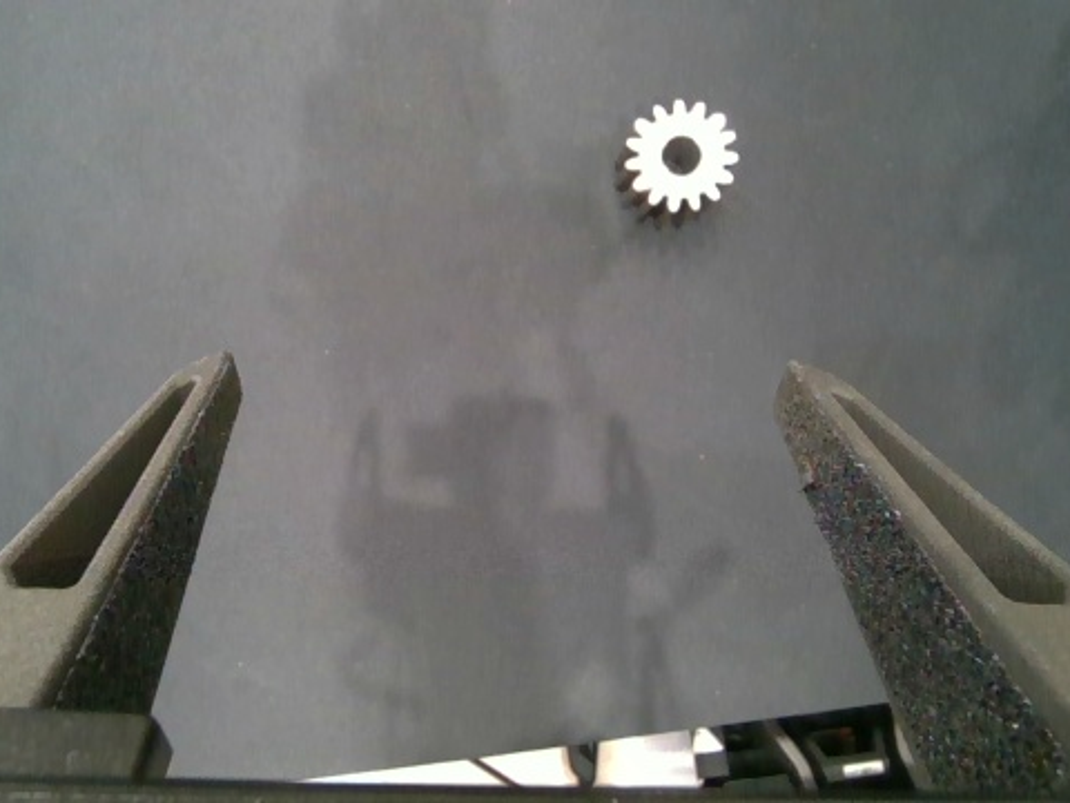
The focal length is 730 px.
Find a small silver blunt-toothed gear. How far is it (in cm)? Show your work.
Position in the image: (678, 157)
Edge pixels: (629, 196), (726, 123)
Apparent span = √((726 - 629)² + (196 - 123)²) = 121 px
True span ≈ 4.4 cm
Depth = focal length · true span / apparent span = 730 · 4.4 / 121 = 26.5 cm
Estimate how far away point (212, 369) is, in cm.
11.3
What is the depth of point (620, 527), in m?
0.30
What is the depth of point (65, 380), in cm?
31.2
